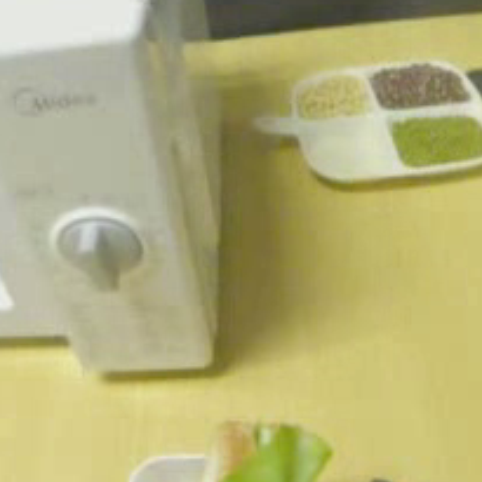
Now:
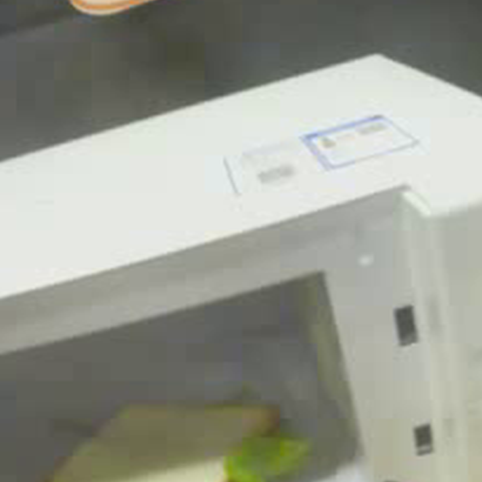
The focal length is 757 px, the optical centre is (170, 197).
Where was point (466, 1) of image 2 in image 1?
out of view
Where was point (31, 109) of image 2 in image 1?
out of view
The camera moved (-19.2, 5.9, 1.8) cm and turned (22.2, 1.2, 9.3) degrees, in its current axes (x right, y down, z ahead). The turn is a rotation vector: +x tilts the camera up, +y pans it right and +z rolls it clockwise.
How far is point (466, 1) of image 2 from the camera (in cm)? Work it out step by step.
Match in image 1: out of view, so can't triangulate
Depth ≈ 65.6 cm
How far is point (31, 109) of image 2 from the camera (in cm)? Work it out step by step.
Match in image 1: out of view, so can't triangulate
Depth ≈ 67.8 cm
